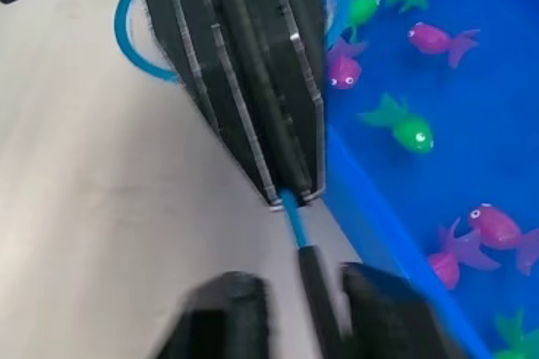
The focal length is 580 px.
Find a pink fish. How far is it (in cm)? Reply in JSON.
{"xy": [431, 40], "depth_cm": 30.9}
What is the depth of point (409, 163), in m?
0.285
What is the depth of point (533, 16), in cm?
31.8
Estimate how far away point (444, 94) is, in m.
0.305
